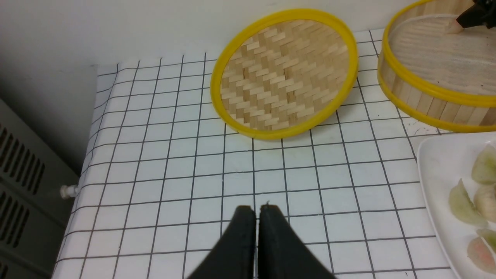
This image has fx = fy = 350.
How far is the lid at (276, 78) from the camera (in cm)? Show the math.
Actual span ≈ 26.0 cm
Edges: (218, 114), (352, 33)
Span in pixels = sqrt((352 - 218)^2 + (114 - 33)^2) = 157 px
Depth = focal length * actual span / span in pixels = 350 * 26.0 / 157 = 58.0 cm
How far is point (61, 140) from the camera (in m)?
0.95
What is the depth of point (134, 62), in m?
0.76
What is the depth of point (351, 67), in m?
0.55
